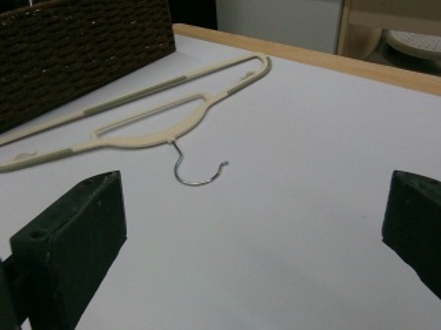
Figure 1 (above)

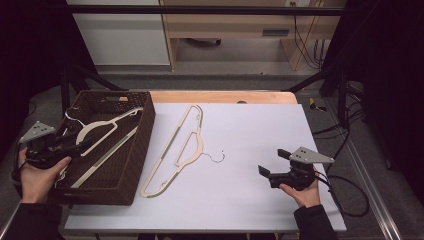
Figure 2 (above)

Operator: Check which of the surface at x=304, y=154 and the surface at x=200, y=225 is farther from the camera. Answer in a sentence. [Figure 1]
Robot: Of the pair the surface at x=304, y=154 and the surface at x=200, y=225, the one farther out is the surface at x=304, y=154.
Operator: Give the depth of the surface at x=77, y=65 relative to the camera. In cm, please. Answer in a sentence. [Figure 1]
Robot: The distance from the camera to the surface at x=77, y=65 is 41.7 cm.
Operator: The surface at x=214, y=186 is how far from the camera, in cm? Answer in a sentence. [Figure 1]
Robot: The surface at x=214, y=186 sits 27.9 cm from the camera.
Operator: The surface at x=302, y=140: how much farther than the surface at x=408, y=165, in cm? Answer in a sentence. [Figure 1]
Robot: The distance from the camera to the surface at x=302, y=140 exceeds that to the surface at x=408, y=165 by 4.3 cm.
